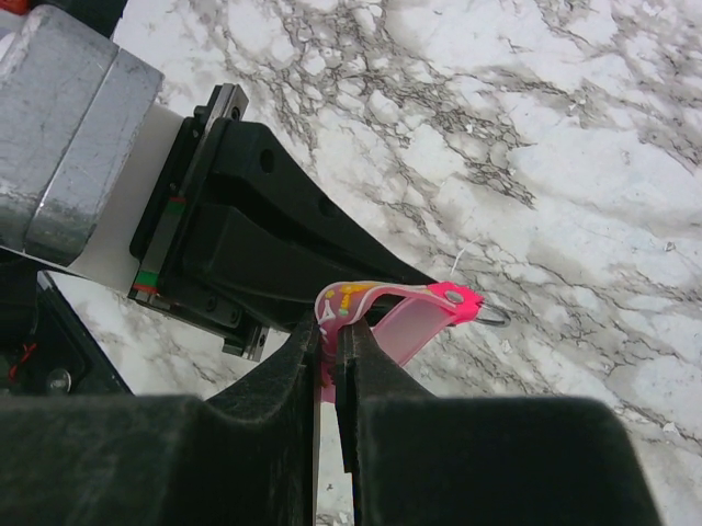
which of pixel column 143, row 384 and pixel column 161, row 422 does the camera see from farther away pixel column 143, row 384
Estimate how far from the lens pixel column 239, row 493 is. 4.0 cm
Taking depth into account, what's the distance between pixel column 599, row 67 and pixel column 187, row 169? 37.6 cm
